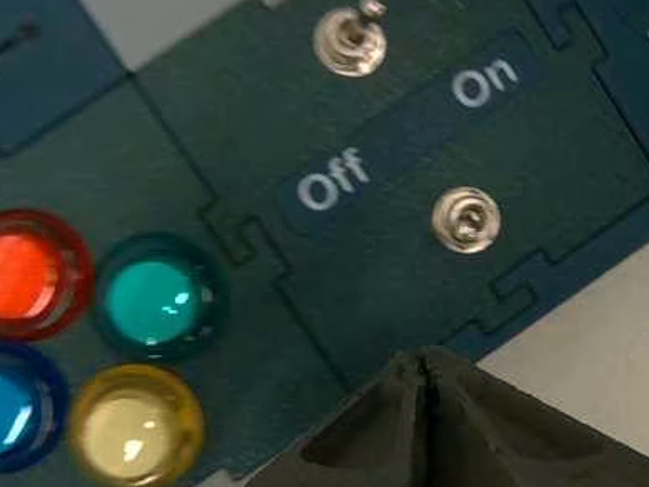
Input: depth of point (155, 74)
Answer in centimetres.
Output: around 18.3 centimetres
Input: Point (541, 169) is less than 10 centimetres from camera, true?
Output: no
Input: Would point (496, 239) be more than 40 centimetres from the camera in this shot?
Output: no
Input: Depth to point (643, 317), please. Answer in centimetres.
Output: around 27.3 centimetres
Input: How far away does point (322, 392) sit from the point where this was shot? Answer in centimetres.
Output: around 18.6 centimetres
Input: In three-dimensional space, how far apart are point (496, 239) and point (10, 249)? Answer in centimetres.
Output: around 11.9 centimetres
